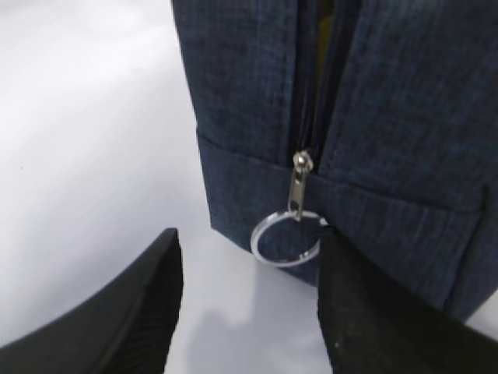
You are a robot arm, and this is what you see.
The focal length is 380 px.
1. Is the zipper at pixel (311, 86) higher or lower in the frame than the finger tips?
higher
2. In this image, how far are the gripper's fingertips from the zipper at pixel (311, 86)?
approx 0.055 meters
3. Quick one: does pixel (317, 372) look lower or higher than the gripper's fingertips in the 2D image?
lower
